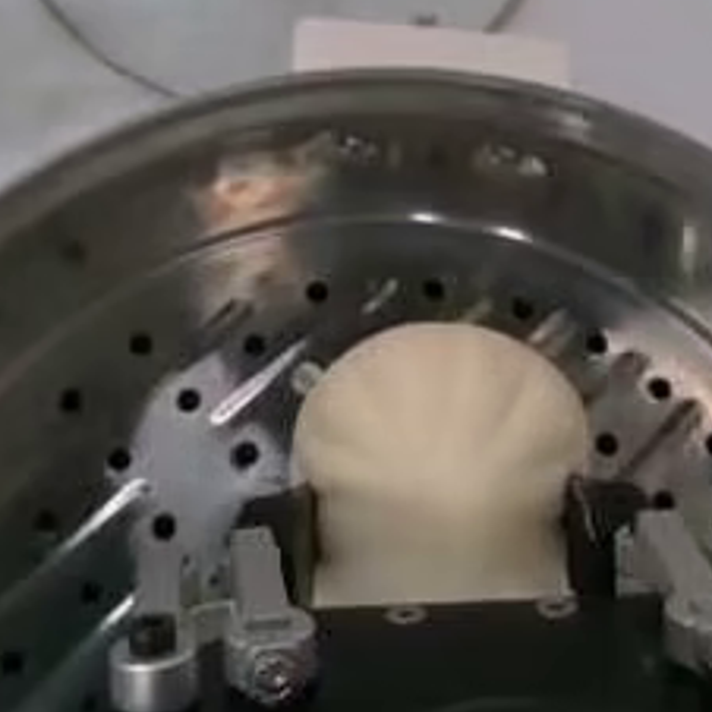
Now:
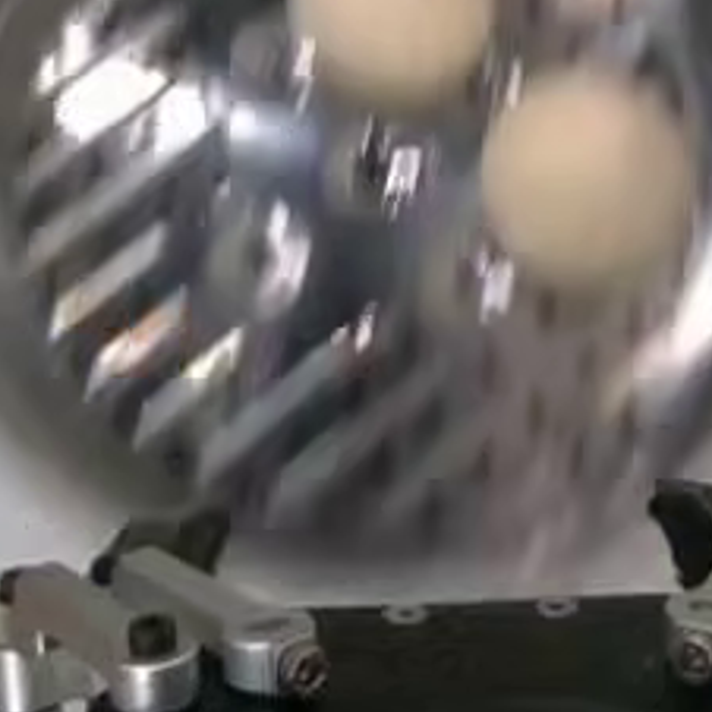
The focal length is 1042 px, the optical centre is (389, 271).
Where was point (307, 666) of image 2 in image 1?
on the gripper
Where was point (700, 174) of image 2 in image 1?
out of view
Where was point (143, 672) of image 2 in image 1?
on the gripper
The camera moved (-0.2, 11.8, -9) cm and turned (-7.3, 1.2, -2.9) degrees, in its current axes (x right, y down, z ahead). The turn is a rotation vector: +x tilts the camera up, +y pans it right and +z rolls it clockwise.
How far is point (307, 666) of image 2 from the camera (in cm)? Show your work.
Match in image 1: it moves with the camera, so can't triangulate
Depth by eye ≈ 14.6 cm
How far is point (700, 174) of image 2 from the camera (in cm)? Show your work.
Match in image 1: out of view, so can't triangulate
Depth by eye ≈ 36.2 cm
